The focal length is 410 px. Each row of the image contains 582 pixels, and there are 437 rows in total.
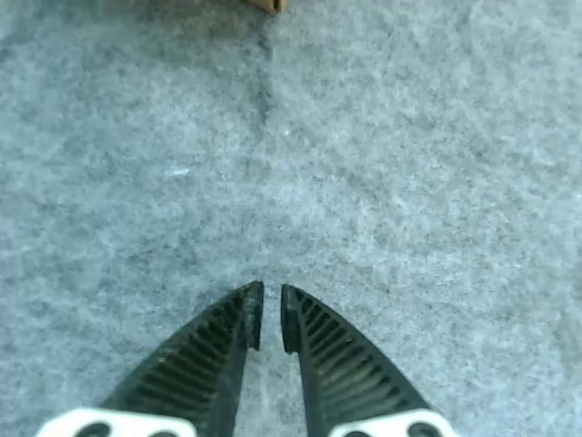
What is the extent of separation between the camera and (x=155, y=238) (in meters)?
0.13

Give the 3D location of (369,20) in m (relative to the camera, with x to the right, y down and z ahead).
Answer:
(0.024, -0.071, 0.147)

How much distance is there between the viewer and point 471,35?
0.15 m

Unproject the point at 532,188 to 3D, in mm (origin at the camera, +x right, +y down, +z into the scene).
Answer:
(81, -11, 145)

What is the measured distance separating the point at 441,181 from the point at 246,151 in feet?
0.22

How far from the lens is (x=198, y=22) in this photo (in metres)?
0.14

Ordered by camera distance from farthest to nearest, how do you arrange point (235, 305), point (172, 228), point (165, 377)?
point (172, 228) → point (235, 305) → point (165, 377)

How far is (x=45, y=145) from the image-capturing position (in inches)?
5.14

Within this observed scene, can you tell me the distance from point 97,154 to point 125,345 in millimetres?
61

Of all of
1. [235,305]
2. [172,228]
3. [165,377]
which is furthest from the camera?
[172,228]

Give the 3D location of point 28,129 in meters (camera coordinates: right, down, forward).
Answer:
(-0.087, -0.028, 0.131)

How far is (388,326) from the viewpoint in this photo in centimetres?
13.5

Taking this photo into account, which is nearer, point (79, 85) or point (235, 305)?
point (235, 305)

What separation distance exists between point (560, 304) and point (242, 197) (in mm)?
114

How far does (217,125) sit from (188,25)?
37 mm

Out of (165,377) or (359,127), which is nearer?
(165,377)

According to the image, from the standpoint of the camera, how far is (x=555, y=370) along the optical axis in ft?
0.45

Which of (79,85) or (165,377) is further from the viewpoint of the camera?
(79,85)

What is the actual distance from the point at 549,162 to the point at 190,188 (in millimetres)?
126

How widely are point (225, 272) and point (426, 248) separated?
0.07 meters

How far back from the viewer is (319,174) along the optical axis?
13.8cm

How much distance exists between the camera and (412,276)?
0.450 ft

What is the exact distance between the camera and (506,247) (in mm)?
142
